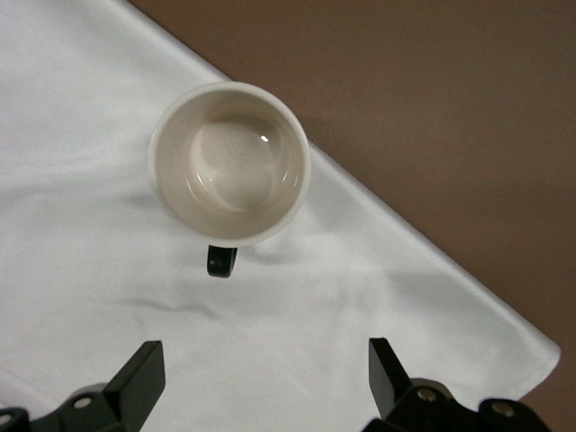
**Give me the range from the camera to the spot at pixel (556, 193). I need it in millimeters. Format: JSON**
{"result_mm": 268}

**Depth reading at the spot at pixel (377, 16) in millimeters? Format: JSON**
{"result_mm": 242}

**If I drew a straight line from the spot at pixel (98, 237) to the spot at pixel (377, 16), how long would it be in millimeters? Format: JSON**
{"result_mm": 256}

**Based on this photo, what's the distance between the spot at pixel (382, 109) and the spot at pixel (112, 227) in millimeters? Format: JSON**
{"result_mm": 216}

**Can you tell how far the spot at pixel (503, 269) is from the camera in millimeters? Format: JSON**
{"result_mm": 275}

